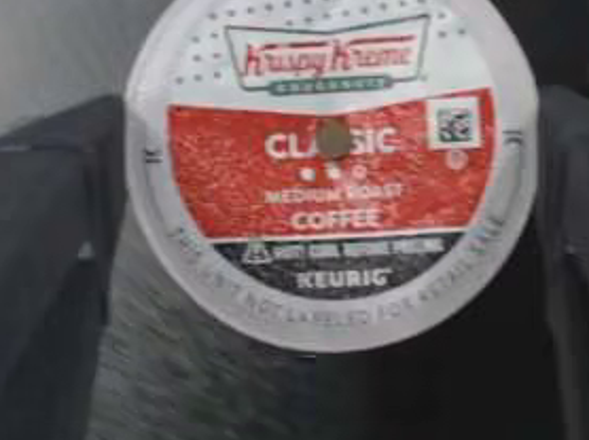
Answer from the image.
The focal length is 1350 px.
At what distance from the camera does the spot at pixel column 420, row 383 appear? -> Approximately 21.6 cm.
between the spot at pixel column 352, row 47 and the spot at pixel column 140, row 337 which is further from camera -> The spot at pixel column 140, row 337.
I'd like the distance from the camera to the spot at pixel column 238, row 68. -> Approximately 12.7 cm.
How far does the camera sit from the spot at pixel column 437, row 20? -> Approximately 12.5 cm.
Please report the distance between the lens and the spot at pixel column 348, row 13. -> Approximately 12.6 cm.
